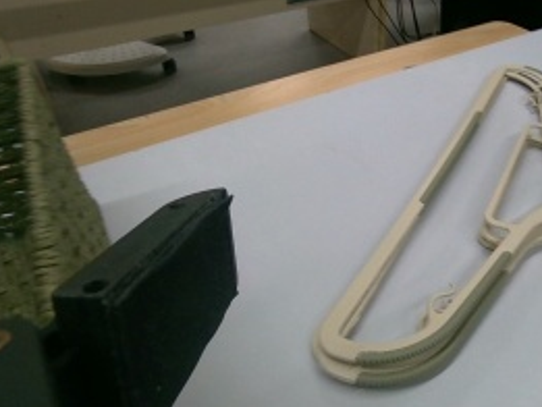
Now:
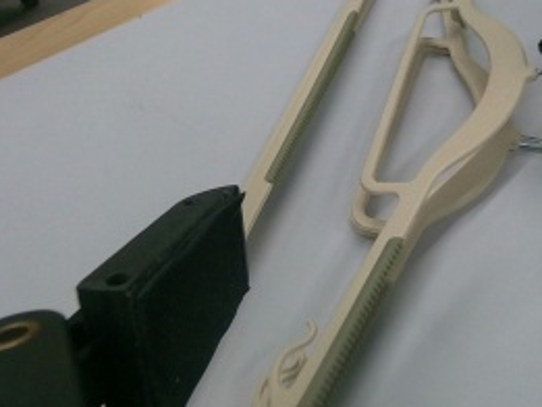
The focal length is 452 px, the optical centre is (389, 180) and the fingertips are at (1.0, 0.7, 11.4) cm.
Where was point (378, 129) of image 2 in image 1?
[498, 186]
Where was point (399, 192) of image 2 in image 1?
[510, 228]
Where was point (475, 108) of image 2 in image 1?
out of view
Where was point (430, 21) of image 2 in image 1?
[533, 132]
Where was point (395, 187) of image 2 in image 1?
[507, 225]
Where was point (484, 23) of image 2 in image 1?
out of view
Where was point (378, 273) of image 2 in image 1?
[498, 266]
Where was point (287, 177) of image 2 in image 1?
[434, 202]
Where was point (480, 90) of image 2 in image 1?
out of view
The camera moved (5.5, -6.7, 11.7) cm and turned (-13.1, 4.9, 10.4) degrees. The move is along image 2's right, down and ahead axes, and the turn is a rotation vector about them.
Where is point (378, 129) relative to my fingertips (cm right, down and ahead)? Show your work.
Match in image 1: (498, 186)
Lens distortion: small
With the camera's turn undone = (498, 186) rotated by (13.1, -4.9, -10.4) degrees = (450, 66)
Shift in x = 450 - 378 = 72 px
Pixels from centre = 450 - 389 = 61 px
Depth = (focal length × move right - pixels from centre × move ahead) / shift = (452 × 5.5 - 61 × 11.7) / 72 = (2486 - 713.7) / 72 = 1772.3 / 72 = 24.6 cm
Right of the camera = (x - centre x) × depth / focal length = (378 - 389) × 24.6 / 452 = -0.6 cm
Down from the camera = (y - centre y) × depth / focal length = (129 - 180) × 24.6 / 452 = -2.8 cm
Offset = (right, down, depth) - fingertips = (-0.6, -2.8, 24.6) - (1.0, 0.7, 11.4) = (-1.6, -3.5, 13.2) cm
Would the fingertips close on that exact spot? no
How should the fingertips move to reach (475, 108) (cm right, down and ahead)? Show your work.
Match in image 1: out of view, so can't triangulate
Estimated depth ≈ 23.3 cm
Right of the camera = (x - centre x) × depth / focal length = (475 - 389) × 23.3 / 452 = 4.4 cm
Down from the camera = (y - centre y) × depth / focal length = (108 - 180) × 23.3 / 452 = -3.7 cm
Offset = (right, down, depth) - fingertips = (4.4, -3.7, 23.3) - (1.0, 0.7, 11.4) = (3.4, -4.4, 11.9) cm
Would the fingertips close on that exact spot? no
